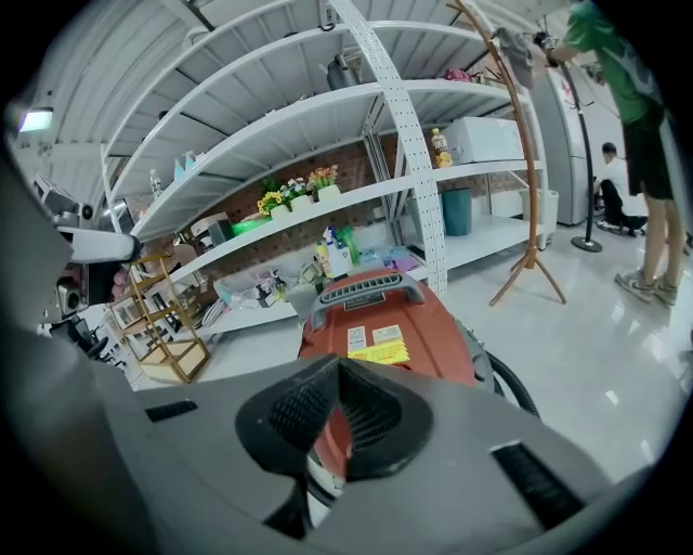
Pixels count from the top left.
Is point (x=469, y=292) nearer the camera than point (x=430, y=328) is? Write 1 for yes and 0 for no. 0
How far off is point (x=430, y=328) from point (x=469, y=292)? roughly 80 cm
Has point (x=472, y=308) got more than 110 cm of space between it and the camera? Write 1 for yes and 0 for no. 0
